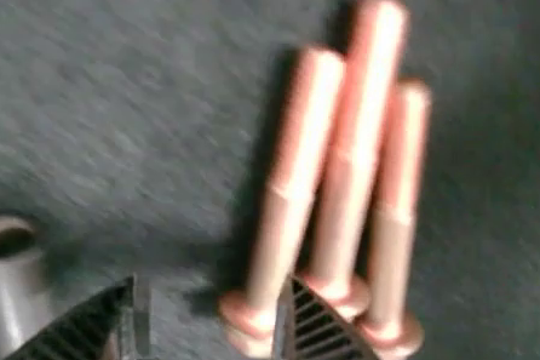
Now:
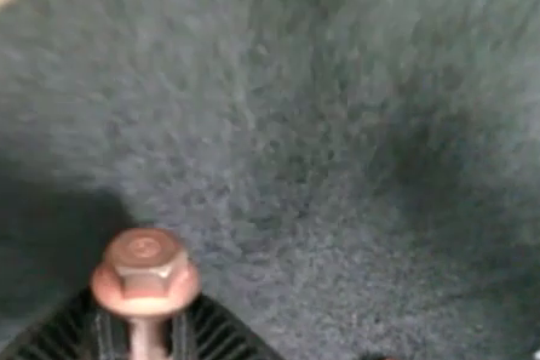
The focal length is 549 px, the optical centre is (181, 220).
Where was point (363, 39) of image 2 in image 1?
out of view
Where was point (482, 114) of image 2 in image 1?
out of view
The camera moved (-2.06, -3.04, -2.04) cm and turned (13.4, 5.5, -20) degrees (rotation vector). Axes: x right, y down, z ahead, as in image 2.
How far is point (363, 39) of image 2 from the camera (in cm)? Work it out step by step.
In image 1: out of view, so can't triangulate
Estimated depth ≈ 10.0 cm
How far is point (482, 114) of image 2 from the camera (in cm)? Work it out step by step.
In image 1: out of view, so can't triangulate
Estimated depth ≈ 10.5 cm
